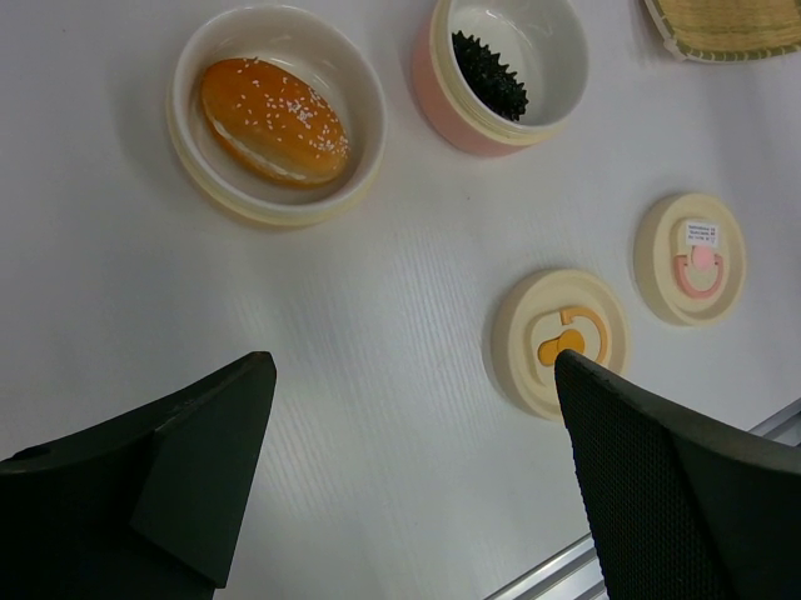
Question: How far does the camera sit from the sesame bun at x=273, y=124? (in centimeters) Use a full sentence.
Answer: The camera is separated from the sesame bun at x=273, y=124 by 24.3 cm.

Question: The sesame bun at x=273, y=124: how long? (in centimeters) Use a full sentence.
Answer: The object referred to as the sesame bun at x=273, y=124 is roughly 8.1 cm long.

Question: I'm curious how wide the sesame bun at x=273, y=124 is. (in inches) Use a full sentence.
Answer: Width-wise, the sesame bun at x=273, y=124 comes in at 2.1 in.

